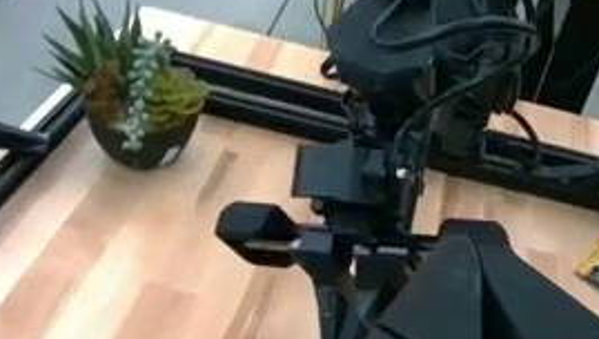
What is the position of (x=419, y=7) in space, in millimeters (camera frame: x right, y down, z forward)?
(74, -98, 431)

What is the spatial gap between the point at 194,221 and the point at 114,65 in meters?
0.149

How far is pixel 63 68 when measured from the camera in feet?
2.175

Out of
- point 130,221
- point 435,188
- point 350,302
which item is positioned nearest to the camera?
point 350,302

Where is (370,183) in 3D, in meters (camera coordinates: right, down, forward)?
(0.041, 0.008, 0.407)

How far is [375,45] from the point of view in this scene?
0.418m

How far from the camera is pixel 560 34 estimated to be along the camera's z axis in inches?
39.11

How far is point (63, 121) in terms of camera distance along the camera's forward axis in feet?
2.325

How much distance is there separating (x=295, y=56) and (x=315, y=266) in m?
0.459

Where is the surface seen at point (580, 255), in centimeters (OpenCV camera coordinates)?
(27.0, 8.3, 66.5)

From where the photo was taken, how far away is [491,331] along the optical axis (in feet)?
0.277

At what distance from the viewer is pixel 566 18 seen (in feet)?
3.191

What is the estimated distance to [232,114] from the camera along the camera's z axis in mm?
769

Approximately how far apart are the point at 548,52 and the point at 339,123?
1.408 feet

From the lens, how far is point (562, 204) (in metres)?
0.722

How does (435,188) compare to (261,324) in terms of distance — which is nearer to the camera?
(261,324)

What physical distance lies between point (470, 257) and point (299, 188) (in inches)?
12.72

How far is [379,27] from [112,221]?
321 mm

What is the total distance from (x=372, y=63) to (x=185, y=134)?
317 millimetres

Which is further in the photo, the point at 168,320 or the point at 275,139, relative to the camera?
the point at 275,139

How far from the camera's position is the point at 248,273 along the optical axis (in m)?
0.609

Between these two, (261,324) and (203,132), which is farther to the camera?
(203,132)

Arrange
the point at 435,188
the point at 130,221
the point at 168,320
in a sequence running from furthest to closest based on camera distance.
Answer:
the point at 435,188 > the point at 130,221 > the point at 168,320
